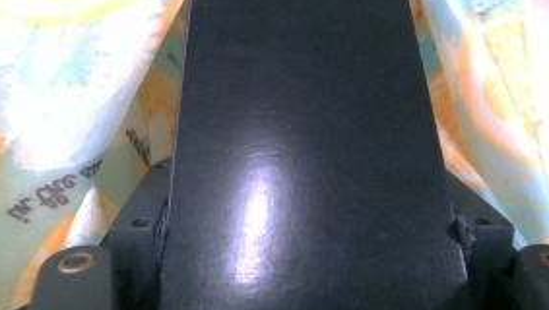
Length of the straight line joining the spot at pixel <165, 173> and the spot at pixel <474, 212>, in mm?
60mm.
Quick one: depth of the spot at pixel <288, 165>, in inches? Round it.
3in.
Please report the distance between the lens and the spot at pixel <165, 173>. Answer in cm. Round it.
9cm.
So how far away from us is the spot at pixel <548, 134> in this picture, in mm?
216mm.
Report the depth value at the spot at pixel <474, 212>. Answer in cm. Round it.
7cm.
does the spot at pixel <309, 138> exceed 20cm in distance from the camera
No.
